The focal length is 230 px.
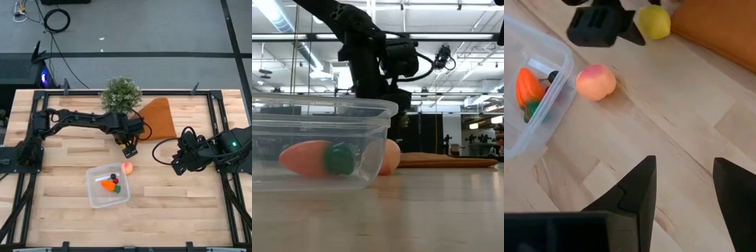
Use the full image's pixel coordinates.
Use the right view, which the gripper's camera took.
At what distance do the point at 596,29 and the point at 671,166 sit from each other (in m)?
0.185

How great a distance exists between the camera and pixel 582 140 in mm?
350

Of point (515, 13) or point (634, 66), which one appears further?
point (515, 13)

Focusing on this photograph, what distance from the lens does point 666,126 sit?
0.309 meters

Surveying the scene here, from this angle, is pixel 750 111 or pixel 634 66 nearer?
pixel 750 111

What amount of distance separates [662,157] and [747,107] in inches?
5.13

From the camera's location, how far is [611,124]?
1.109ft

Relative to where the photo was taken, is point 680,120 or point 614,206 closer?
point 614,206

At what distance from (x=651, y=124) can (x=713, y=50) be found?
0.438ft

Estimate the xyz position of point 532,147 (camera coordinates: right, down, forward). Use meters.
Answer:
(-0.151, 0.034, 0.379)

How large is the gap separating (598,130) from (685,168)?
0.139 m

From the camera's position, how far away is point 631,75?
34.2 cm

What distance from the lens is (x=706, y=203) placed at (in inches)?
10.78

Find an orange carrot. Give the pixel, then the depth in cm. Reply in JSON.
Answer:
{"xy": [526, 88], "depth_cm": 34.6}

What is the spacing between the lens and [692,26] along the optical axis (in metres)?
0.312

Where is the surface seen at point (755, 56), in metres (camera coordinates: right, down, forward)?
(0.163, -0.091, 0.278)

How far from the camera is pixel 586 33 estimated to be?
0.231 m

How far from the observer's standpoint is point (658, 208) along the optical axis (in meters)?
0.293
